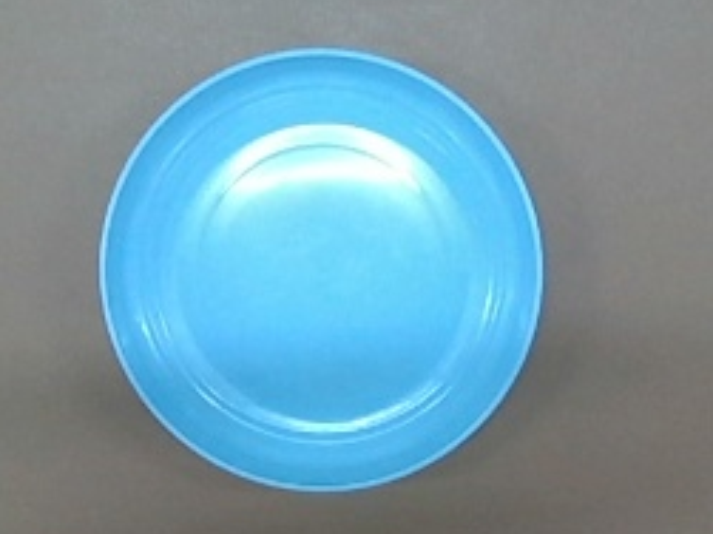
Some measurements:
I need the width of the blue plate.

197 millimetres

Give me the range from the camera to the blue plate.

510 millimetres

